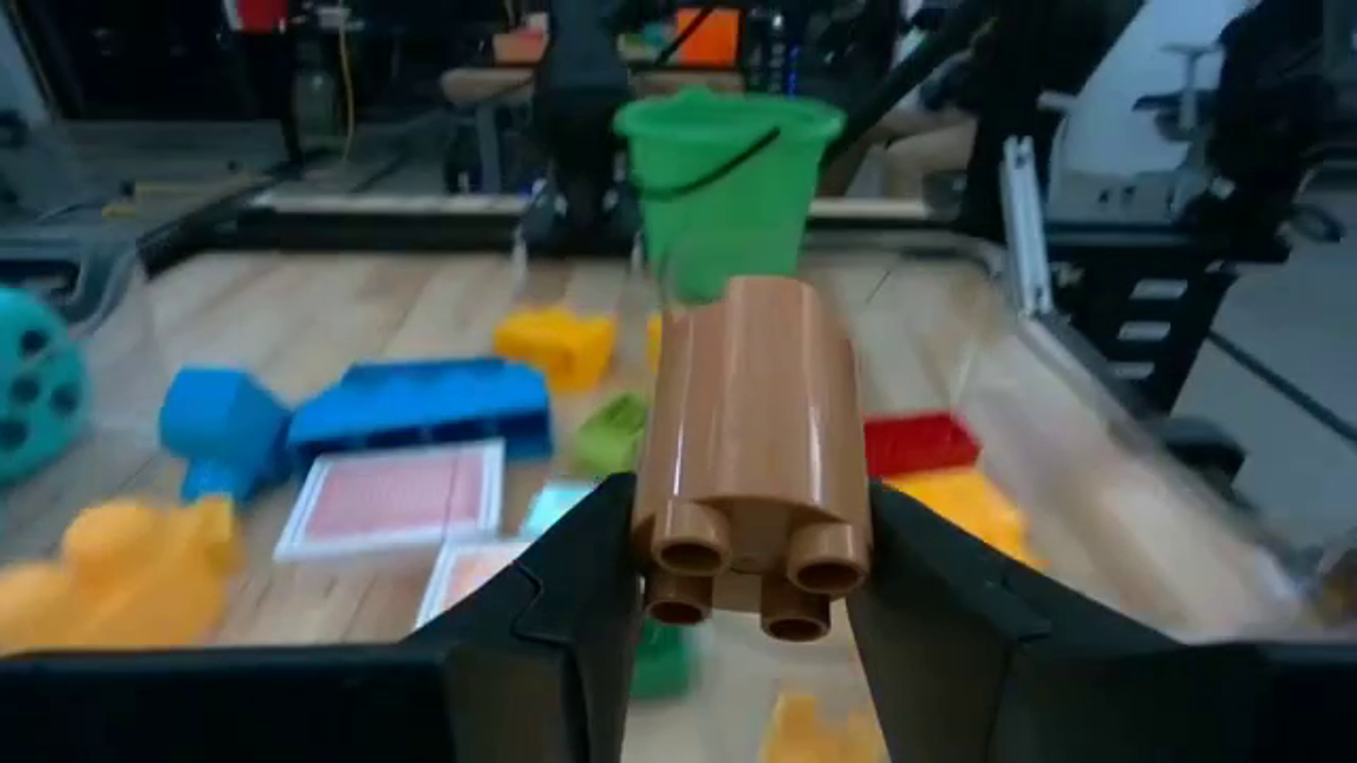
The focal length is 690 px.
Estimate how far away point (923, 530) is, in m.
0.081
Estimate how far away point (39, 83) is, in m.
4.332
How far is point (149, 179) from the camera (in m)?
3.796
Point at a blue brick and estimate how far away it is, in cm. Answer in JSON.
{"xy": [427, 401], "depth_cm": 36.0}
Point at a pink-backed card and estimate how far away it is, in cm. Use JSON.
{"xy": [393, 499], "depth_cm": 31.0}
